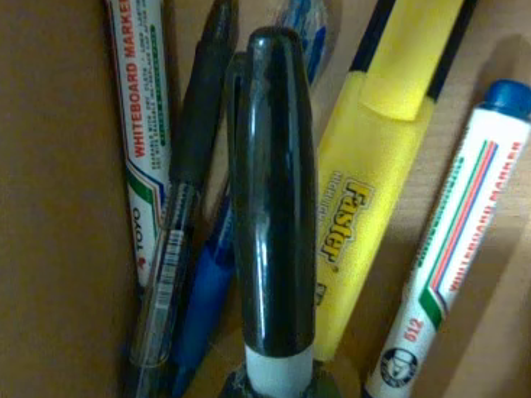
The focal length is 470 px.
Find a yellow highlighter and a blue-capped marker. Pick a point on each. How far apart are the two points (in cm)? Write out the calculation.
Yellow highlighter: pixel (418, 25), depth ~ 11.5 cm
Blue-capped marker: pixel (495, 141), depth ~ 12.8 cm
Difference in the image plane ~ 3.6 cm
Depth difference = 12.8 - 11.5 = 1.3 cm
Distance = sqrt(difference in the image plane**2 + depth difference**2) = sqrt(3.6**2 + 1.3**2) = 3.8 cm
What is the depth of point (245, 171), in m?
0.08
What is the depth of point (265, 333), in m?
0.08
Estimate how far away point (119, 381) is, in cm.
14.1
